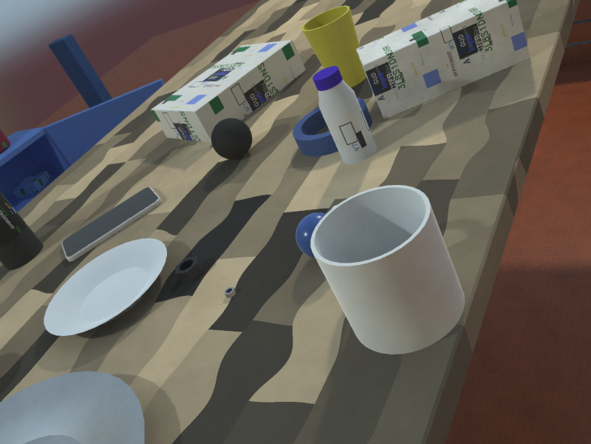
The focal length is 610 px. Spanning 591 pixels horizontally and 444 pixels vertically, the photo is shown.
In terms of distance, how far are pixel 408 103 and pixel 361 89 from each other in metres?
0.13

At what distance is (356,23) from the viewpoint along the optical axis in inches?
44.54

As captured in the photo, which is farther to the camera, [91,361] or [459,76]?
[459,76]

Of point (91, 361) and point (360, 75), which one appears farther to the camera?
point (360, 75)

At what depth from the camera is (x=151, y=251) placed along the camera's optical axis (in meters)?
0.70

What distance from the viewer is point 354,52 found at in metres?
0.86

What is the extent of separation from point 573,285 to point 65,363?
1219 millimetres

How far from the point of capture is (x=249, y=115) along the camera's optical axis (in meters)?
0.97

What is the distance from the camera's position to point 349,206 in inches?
18.34

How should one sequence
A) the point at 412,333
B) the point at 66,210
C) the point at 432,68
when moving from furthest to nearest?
the point at 66,210 > the point at 432,68 > the point at 412,333

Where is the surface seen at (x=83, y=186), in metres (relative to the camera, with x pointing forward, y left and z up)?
(1.041, 0.362, 0.061)

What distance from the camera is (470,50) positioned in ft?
2.34

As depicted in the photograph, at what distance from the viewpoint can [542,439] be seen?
1.17m

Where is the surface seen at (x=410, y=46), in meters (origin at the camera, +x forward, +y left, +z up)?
(0.708, -0.134, 0.203)

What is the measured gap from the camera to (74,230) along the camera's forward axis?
0.90 meters

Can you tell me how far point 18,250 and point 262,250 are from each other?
42.6 cm

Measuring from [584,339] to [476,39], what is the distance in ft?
2.85

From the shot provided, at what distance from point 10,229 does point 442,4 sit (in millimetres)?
758

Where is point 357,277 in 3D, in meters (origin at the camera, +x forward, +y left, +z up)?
(0.402, -0.041, -0.037)

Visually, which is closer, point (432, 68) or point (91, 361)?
point (91, 361)

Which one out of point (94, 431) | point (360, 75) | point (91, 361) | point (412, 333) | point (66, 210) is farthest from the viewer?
point (66, 210)

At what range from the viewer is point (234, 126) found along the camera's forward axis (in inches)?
32.17

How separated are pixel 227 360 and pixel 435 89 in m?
0.42
